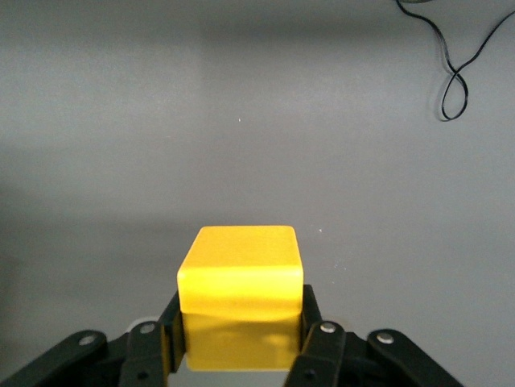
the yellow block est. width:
52 mm
